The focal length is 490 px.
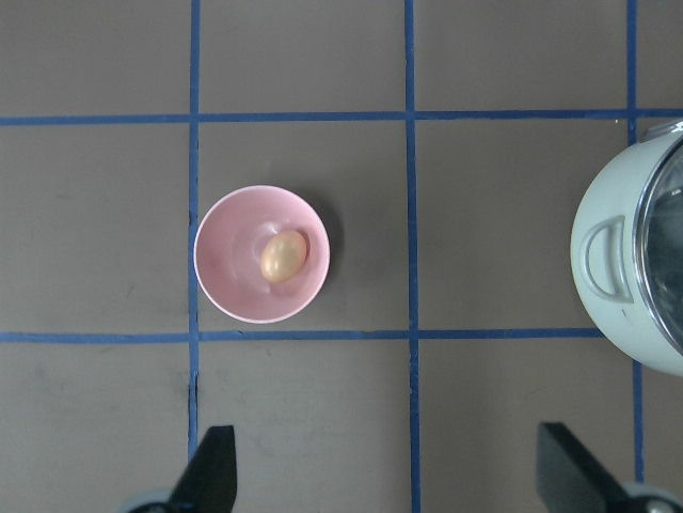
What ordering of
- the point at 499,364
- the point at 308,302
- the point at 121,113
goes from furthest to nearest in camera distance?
1. the point at 121,113
2. the point at 499,364
3. the point at 308,302

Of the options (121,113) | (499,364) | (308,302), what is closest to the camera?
(308,302)

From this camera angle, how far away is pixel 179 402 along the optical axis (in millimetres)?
509

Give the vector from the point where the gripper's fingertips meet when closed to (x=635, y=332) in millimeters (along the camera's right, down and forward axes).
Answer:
(229, 6, 249)

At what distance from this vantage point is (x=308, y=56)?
1.709ft

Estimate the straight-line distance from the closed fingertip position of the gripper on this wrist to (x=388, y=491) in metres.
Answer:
0.379

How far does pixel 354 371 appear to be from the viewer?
1.643 ft

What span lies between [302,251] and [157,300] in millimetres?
169

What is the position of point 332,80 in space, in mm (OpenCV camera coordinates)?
(-14, -184, 519)

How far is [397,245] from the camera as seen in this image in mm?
506

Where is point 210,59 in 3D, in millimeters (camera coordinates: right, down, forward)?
(-144, -209, 526)

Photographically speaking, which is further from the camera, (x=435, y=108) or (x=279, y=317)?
(x=435, y=108)

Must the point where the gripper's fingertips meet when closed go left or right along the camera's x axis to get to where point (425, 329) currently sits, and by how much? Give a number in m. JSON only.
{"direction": "right", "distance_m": 0.068}

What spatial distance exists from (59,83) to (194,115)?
0.155 m

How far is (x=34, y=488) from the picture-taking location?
20.19 inches

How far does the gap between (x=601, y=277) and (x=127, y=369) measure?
468 mm

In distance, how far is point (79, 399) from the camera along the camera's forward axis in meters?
0.515

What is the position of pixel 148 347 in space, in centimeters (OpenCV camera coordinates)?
(-20.5, 9.6, 51.4)

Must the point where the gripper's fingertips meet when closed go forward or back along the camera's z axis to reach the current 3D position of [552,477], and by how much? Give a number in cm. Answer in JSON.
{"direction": "back", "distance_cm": 2.6}

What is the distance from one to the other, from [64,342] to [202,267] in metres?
0.194

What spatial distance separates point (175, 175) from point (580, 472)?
1.603 feet

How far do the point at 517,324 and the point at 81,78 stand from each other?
1.732 ft

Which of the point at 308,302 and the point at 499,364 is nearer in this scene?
the point at 308,302

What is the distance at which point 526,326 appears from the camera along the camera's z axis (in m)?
0.495

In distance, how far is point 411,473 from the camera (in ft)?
1.619

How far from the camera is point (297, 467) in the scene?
0.499 m

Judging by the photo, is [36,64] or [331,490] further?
[36,64]
